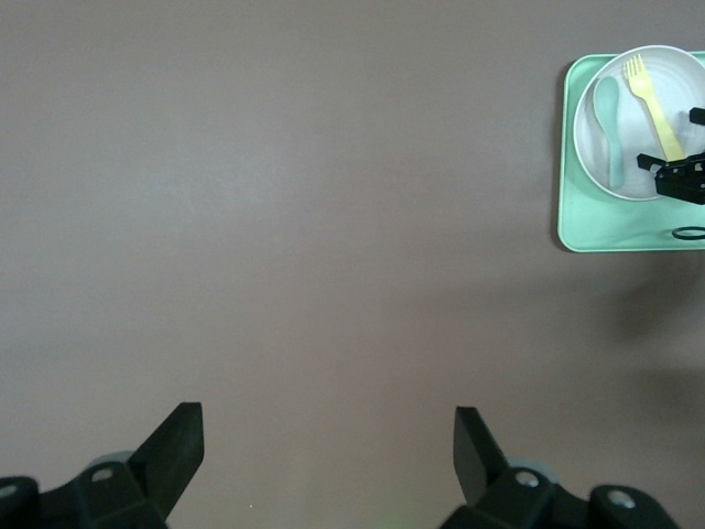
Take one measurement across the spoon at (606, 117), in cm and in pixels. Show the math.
Physical size ~ 14.9 cm
Edges: (604, 77), (611, 187)
Size in the image = sqrt((611 - 604)**2 + (187 - 77)**2) = 110 px
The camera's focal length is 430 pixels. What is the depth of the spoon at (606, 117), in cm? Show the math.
Depth = focal length * physical size / size in the image = 430 * 14.9 / 110 = 58.2 cm
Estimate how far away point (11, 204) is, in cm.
60.7
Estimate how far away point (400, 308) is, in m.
0.63
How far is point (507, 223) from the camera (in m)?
0.61
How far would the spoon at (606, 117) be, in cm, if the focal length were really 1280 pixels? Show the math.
Depth = focal length * physical size / size in the image = 1280 * 14.9 / 110 = 173.4 cm
